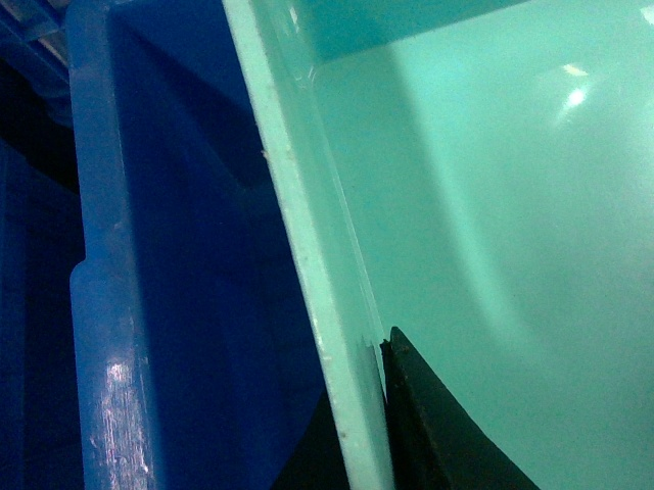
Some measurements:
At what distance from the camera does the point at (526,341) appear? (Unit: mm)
approx. 144 mm
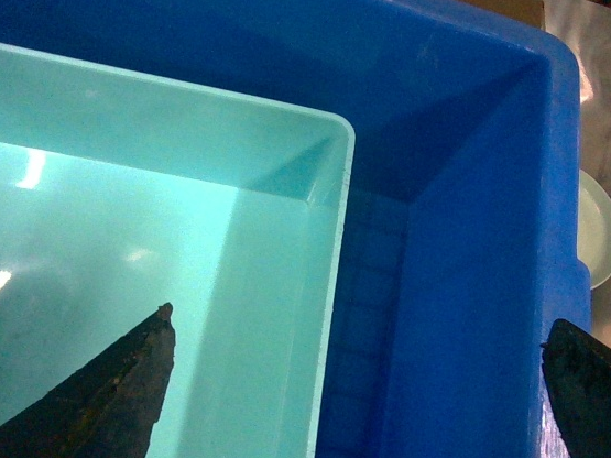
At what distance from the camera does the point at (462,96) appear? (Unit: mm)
approx. 236 mm
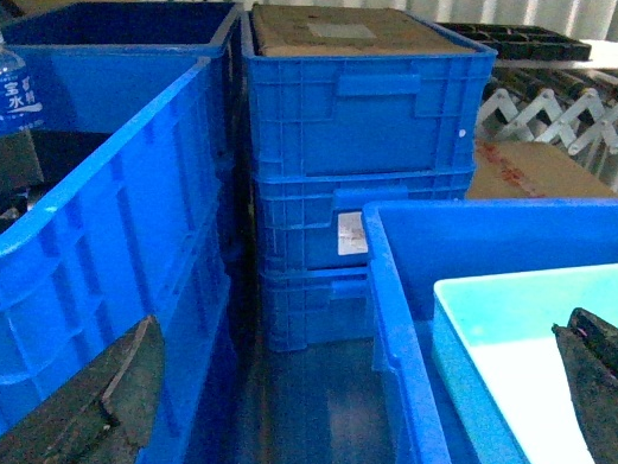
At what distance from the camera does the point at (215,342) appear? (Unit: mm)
approx. 625 mm
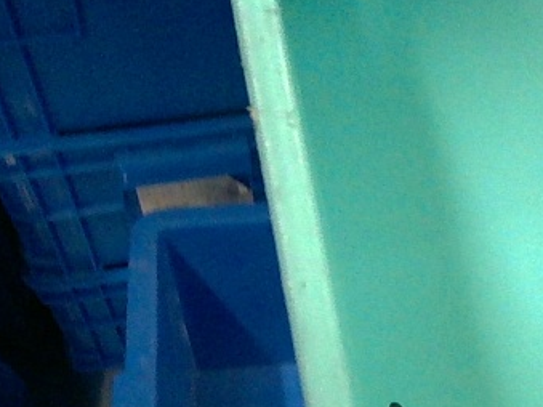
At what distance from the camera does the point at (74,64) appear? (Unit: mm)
approx. 465 mm
